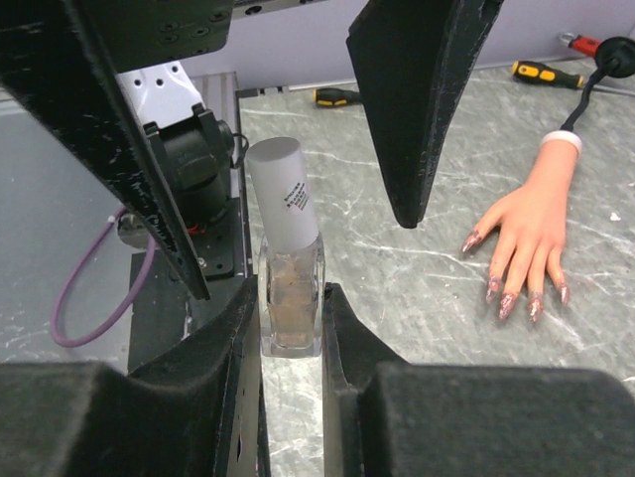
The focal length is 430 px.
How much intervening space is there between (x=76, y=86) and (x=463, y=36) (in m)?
0.095

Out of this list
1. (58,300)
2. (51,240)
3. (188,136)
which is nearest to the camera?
(188,136)

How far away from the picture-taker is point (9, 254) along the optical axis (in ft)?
1.624

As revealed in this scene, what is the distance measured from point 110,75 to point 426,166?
97 mm

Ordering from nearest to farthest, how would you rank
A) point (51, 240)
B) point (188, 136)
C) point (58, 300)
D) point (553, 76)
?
point (188, 136), point (58, 300), point (51, 240), point (553, 76)

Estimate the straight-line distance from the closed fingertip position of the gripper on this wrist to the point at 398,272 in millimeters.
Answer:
339

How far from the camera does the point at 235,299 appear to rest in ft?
0.387

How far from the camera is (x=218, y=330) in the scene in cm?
9.6

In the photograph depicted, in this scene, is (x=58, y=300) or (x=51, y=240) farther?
(x=51, y=240)

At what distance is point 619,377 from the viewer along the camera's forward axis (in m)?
0.400

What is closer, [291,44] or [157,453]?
[157,453]

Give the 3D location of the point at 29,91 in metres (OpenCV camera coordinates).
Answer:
(-0.054, -0.027, 0.079)

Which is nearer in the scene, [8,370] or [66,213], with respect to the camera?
[8,370]

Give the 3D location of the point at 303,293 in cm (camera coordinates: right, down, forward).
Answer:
(-0.4, 1.6, 12.6)

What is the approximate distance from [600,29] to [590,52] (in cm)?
8.7

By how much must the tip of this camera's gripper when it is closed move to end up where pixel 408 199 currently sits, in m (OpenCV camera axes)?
(0.040, -0.032, 0.007)

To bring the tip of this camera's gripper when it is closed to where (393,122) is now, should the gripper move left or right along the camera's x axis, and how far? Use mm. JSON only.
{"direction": "right", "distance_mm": 34}

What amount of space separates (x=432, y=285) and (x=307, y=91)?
0.383 metres

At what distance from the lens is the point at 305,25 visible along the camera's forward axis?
0.670m

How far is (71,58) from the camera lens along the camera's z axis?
7.7 centimetres

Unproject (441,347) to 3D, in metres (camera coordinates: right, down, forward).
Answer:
(0.120, 0.106, 0.421)

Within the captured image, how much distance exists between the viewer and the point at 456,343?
0.423 m

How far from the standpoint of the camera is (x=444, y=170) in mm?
566

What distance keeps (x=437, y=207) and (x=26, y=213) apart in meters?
0.513

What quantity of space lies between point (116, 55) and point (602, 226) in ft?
1.802

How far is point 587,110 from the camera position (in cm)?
63.6

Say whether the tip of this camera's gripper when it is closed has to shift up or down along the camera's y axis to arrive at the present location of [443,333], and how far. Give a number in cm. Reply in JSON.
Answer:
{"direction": "down", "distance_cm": 7.6}
